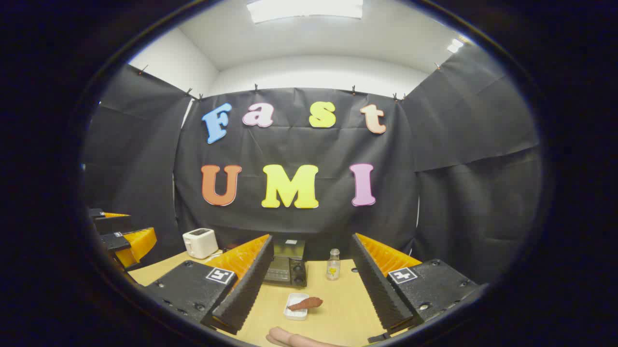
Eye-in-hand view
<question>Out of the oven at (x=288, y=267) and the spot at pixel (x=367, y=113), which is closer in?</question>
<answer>The oven at (x=288, y=267).</answer>
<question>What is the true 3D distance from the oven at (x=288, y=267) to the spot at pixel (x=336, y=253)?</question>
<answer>Approx. 0.214 metres.</answer>
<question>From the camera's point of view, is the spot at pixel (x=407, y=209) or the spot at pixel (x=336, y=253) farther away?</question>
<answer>The spot at pixel (x=407, y=209).</answer>
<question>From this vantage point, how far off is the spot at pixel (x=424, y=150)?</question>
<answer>Approx. 0.859 metres.</answer>
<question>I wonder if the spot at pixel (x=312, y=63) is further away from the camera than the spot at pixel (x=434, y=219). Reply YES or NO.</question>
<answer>YES.</answer>
